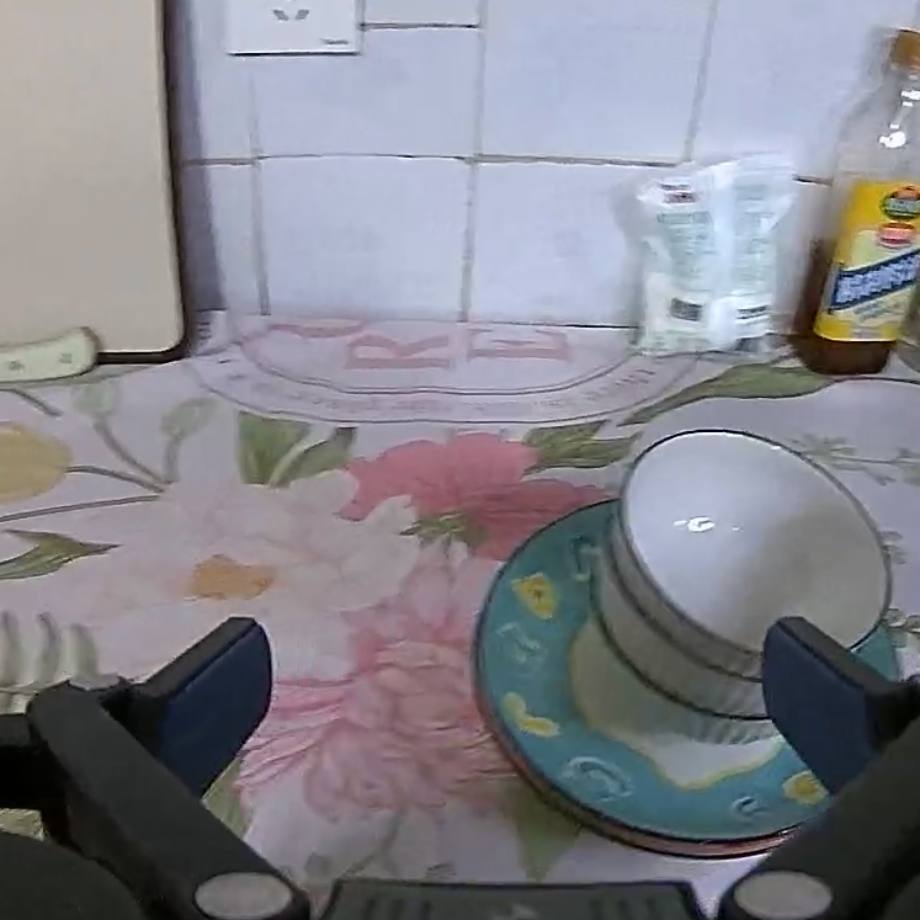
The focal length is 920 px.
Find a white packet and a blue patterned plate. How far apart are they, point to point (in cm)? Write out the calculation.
White packet: at (712, 221), depth ≈ 62.2 cm
Blue patterned plate: at (581, 726), depth ≈ 39.7 cm
Offset in the image plane ≈ 29.7 cm
Depth offset = 62.2 - 39.7 = 22.5 cm
Straight-line distance = sqrt(offset in the image plane^2 + depth offset^2) = sqrt(29.7^2 + 22.5^2) = 37.3 cm
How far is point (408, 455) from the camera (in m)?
0.570
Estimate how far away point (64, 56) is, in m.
0.507
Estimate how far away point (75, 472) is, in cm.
53.1
